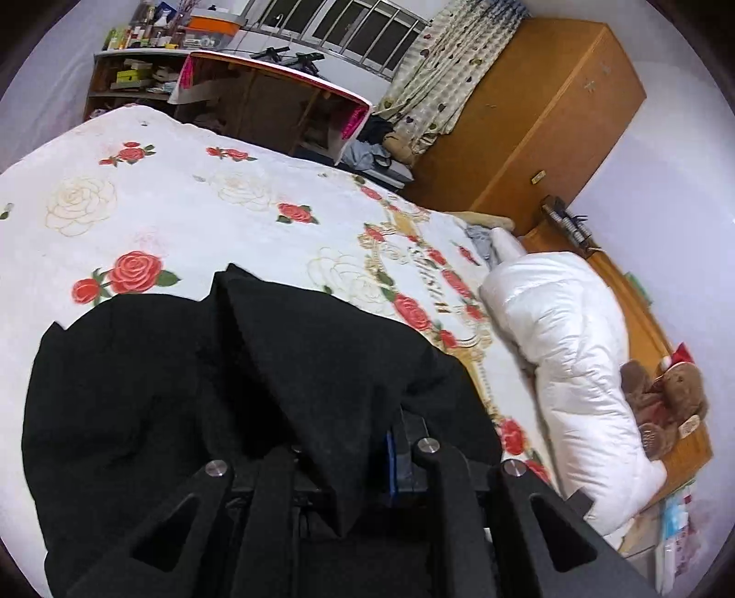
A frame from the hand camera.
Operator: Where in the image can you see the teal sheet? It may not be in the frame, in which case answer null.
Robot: null
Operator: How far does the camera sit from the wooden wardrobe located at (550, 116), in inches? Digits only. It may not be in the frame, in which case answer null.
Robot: 32.4
